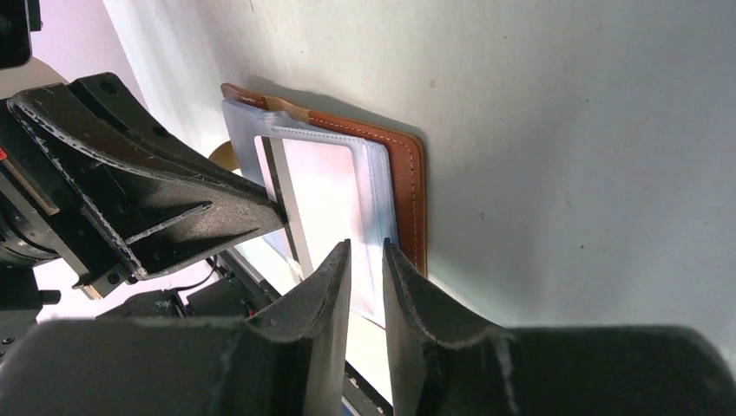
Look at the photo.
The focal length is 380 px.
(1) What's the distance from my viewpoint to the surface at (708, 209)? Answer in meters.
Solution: 0.066
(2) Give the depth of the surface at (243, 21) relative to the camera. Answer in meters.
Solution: 0.186
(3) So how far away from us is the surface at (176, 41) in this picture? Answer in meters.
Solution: 0.296
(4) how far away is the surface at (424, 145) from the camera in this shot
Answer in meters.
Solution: 0.118
